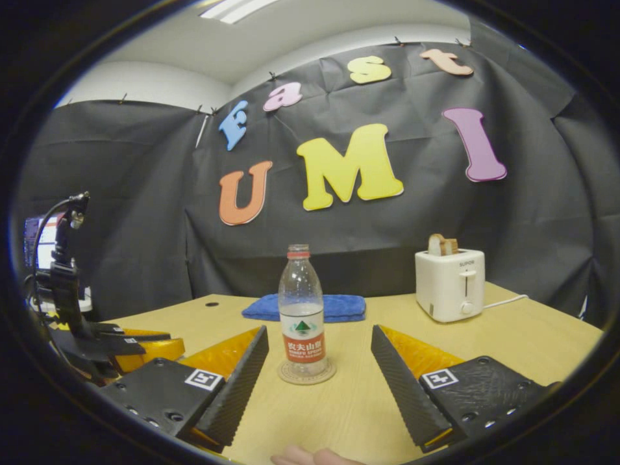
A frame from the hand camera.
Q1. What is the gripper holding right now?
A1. Nothing, its jaws are open

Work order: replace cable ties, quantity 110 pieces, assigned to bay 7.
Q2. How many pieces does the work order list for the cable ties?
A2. 110 pieces

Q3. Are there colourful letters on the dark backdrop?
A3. Yes, there are.

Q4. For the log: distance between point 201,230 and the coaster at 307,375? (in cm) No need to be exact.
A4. 102

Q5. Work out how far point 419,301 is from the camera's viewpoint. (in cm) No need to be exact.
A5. 47

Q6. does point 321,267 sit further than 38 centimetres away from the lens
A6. Yes.

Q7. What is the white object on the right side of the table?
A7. A toaster

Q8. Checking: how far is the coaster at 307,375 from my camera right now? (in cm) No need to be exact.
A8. 24

